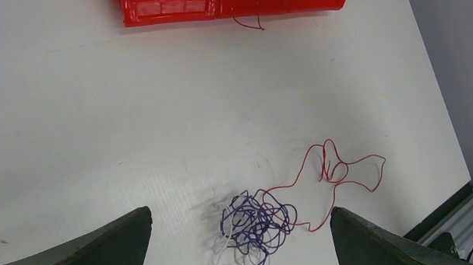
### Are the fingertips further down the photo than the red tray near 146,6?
Yes.

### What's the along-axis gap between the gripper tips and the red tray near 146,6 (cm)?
29.0 cm in the pointing direction.

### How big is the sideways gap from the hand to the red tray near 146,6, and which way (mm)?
Approximately 109 mm left.

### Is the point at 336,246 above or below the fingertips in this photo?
In the photo, the point at 336,246 is below the fingertips.

